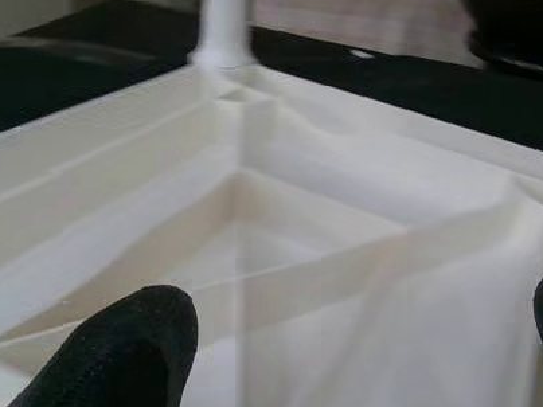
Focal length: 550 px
<question>Which of the point at [86, 374] and the point at [195, 85] is at the greater distance from the camera?</question>
<answer>The point at [195, 85]</answer>
<question>Based on this photo, what's the distance between the point at [413, 12] and the point at [235, 223]? No need to be exact. Write numbers in words.</question>
<answer>Eighty-seven centimetres</answer>
<question>Which is farther out, the point at [172, 328] or the point at [413, 12]?</question>
<answer>The point at [413, 12]</answer>
<question>What distance separates the point at [209, 40] from the camera? No need to be exact. Write numbers in words.</question>
<answer>Forty-seven centimetres</answer>
<question>How far off is the point at [235, 223] from whoever took this picture? No need to be exact. Write numbers in words.</question>
<answer>Thirty-three centimetres</answer>
<question>Next, the distance between the point at [195, 85] and the point at [209, 40]. No need to be exact. Write numbers in words.</question>
<answer>Four centimetres</answer>
